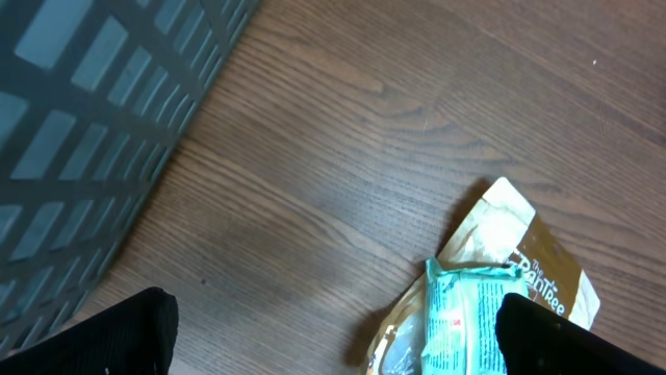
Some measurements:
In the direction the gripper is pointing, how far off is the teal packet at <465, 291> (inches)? Around 5 in to go.
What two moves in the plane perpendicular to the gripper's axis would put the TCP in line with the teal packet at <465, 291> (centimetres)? Move the gripper 10 cm to the right and 11 cm down.
